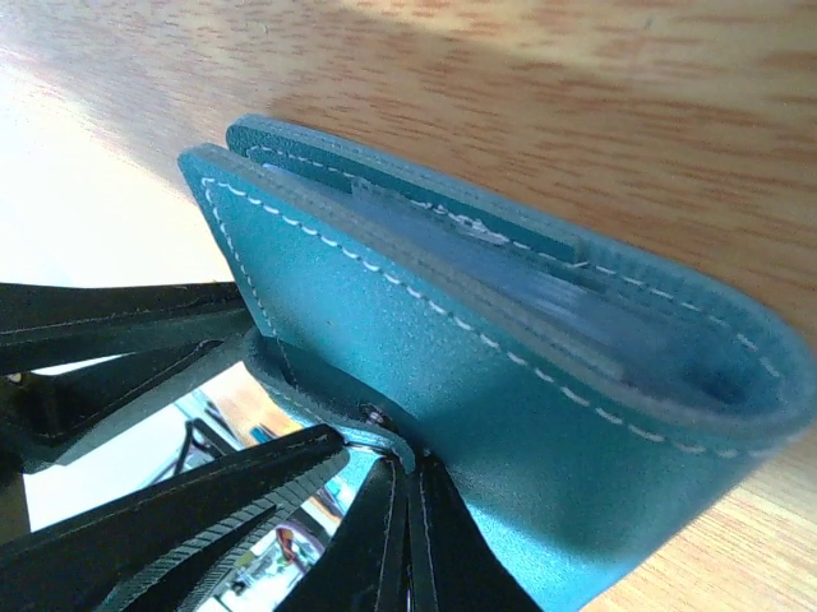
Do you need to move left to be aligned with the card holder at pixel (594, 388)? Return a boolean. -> false
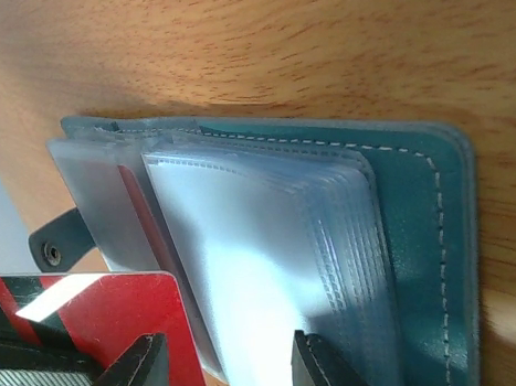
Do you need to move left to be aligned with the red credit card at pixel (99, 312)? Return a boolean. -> true
